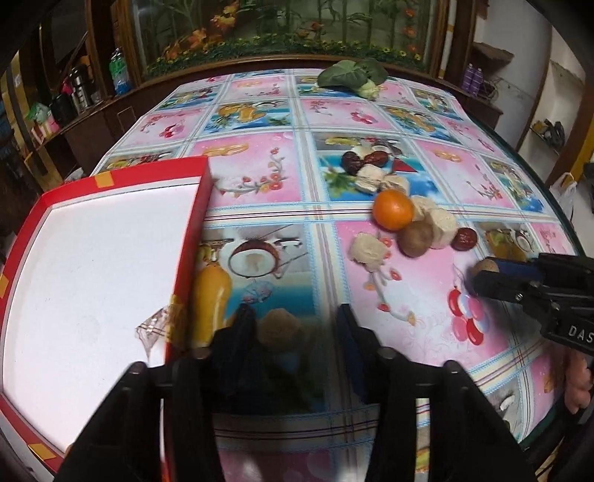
Query: How far does the camera sit from the spot at (265, 190)?
[A] 18.9 centimeters [B] 27.5 centimeters
Result: A
Query: How far does the camera sit from the spot at (441, 247)?
[A] 5.8 centimeters [B] 14.9 centimeters [C] 9.3 centimeters
Result: B
Query: How far does the camera sit from the spot at (227, 426)?
[A] 8.8 centimeters [B] 4.1 centimeters
Result: A
